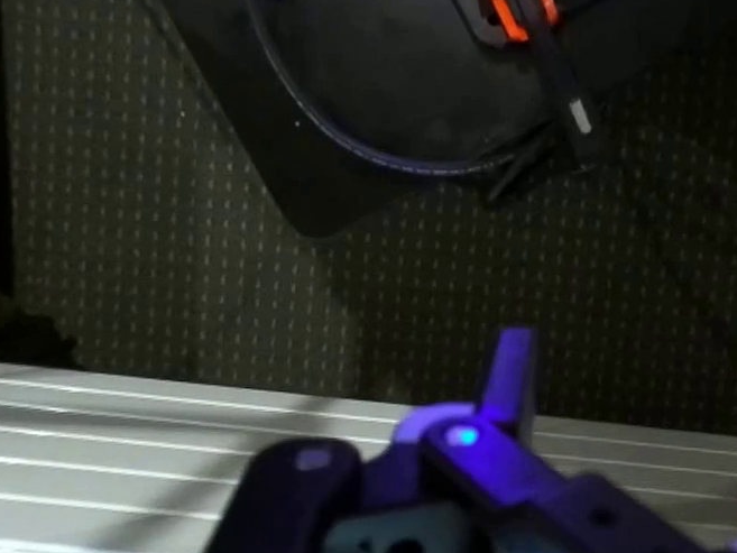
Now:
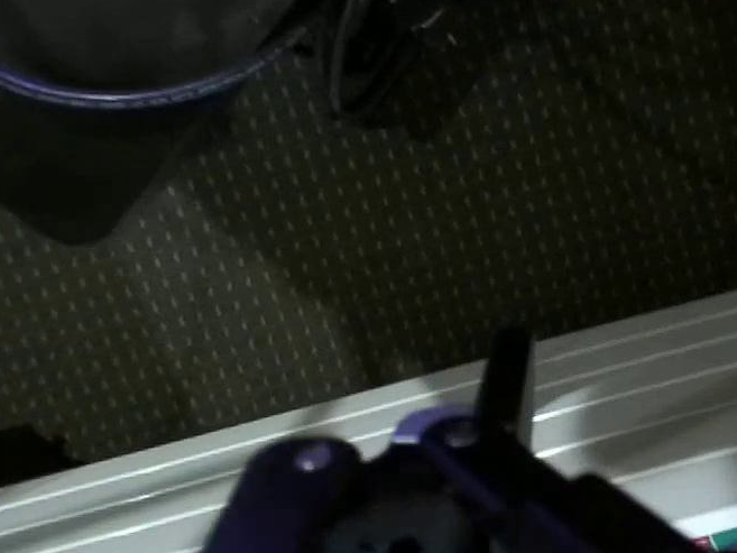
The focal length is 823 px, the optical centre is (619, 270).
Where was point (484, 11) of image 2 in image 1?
hidden
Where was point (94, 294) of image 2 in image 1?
[161, 230]
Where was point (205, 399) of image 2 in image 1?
[213, 355]
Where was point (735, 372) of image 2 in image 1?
[681, 498]
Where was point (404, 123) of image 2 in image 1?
[479, 189]
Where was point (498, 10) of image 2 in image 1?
hidden
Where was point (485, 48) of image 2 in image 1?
[569, 155]
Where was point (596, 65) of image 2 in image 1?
[654, 202]
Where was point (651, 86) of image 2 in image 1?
[692, 236]
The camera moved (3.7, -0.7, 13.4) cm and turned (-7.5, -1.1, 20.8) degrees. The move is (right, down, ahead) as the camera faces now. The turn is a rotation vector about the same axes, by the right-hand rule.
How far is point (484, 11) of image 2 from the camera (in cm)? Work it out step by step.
Match in image 1: hidden, so can't triangulate
Depth by eye ≈ 103.6 cm
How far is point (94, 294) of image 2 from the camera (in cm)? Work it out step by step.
Match in image 1: (161, 230)
Lens distortion: small
Corrected for the turn = (161, 230) rotated by (7.5, 1.1, -20.8) degrees = (177, 286)
Shift in x = 177 − 94 = 83 px
Pixels from centre = 177 − 619 = -442 px
Depth = (focal length × move right − pixels from centre × move ahead) ÷ shift = (823 × 3.7 − (-442) × 13.4) ÷ 83 = (3045.1 − (-5922.8)) ÷ 83 = 8967.9 ÷ 83 = 108.0 cm
